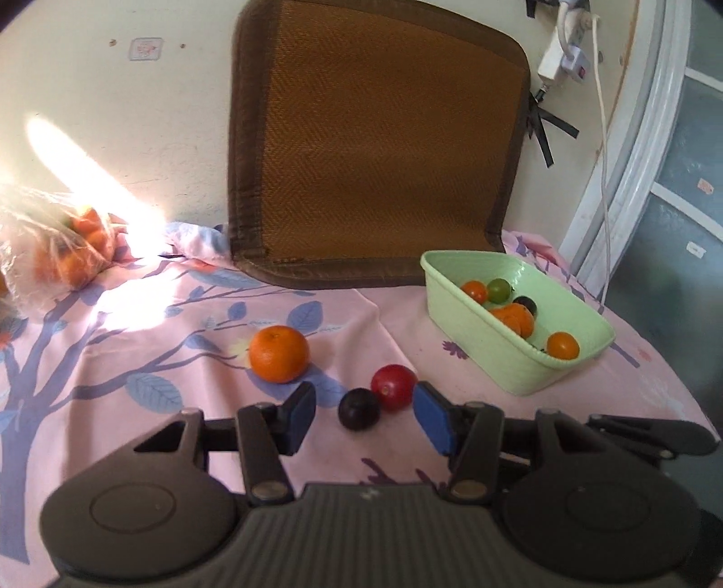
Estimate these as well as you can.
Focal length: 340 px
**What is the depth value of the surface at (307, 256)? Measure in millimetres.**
I'd say 350 millimetres.

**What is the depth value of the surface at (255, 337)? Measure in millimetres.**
I'd say 199 millimetres.

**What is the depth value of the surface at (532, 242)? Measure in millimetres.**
I'd say 529 millimetres.

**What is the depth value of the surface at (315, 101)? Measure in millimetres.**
I'd say 288 millimetres.

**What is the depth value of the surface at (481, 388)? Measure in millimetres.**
I'd say 244 millimetres.

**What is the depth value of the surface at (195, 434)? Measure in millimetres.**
I'd say 78 millimetres.

